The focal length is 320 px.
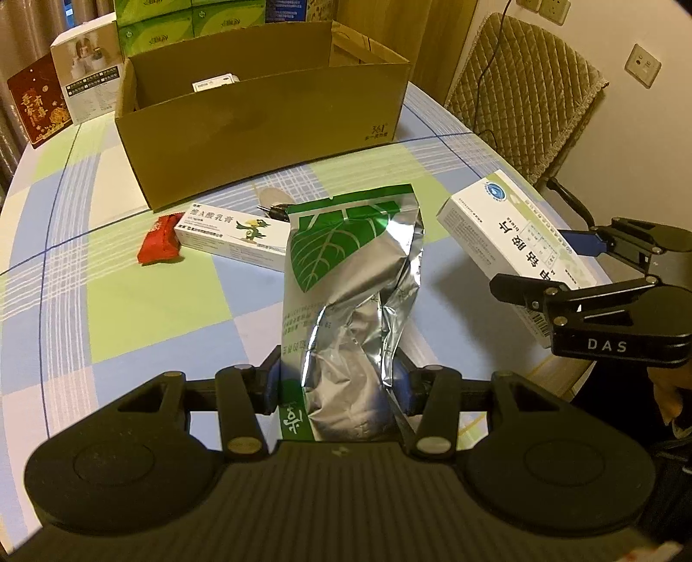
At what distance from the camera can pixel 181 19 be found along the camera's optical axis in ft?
1.225

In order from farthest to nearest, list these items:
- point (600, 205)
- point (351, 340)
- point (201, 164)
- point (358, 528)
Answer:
point (600, 205), point (201, 164), point (351, 340), point (358, 528)

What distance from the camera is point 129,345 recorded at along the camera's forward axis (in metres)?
0.247

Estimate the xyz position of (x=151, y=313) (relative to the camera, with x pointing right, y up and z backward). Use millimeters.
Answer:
(-178, -36, -267)

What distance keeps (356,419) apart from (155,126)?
29.9 cm

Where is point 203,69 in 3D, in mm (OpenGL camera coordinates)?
(-210, 318, -393)

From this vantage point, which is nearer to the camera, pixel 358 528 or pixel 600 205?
pixel 358 528

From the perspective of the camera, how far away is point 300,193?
36.9 centimetres

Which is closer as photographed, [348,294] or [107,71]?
[348,294]

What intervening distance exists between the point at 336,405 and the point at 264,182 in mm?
316

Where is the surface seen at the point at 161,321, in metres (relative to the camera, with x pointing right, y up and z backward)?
(-0.164, -0.043, -0.264)

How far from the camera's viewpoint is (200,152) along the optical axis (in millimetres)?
303

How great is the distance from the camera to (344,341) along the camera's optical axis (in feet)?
0.411

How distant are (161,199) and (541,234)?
14.66 inches

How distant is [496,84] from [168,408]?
1.044m

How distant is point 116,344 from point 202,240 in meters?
0.134

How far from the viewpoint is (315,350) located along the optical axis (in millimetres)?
125

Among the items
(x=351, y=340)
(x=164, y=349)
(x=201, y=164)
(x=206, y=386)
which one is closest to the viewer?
(x=206, y=386)

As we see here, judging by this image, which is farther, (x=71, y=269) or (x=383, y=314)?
(x=71, y=269)

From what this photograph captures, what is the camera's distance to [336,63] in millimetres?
465

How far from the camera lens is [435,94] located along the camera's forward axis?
1.009 meters

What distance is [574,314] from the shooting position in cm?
13.0

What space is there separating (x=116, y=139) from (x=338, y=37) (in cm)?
39.8
